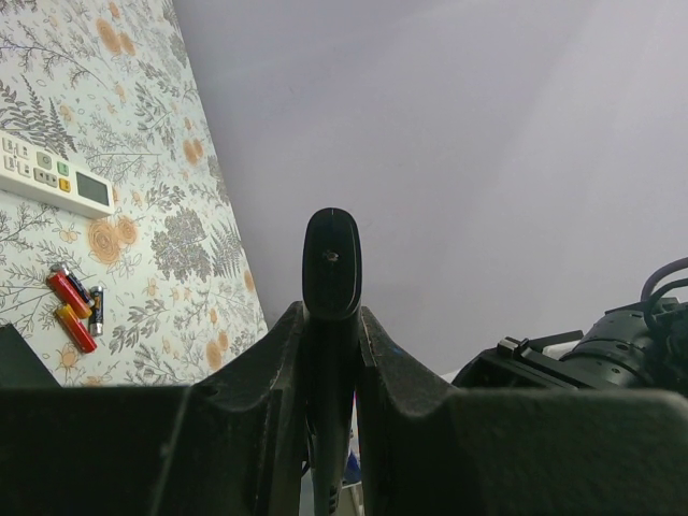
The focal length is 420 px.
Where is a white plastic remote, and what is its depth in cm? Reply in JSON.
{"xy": [37, 174], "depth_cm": 30.5}
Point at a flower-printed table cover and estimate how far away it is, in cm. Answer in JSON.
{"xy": [99, 86], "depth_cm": 44.5}
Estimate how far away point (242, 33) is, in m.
0.757
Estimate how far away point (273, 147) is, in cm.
78.0
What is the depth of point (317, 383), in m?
0.111
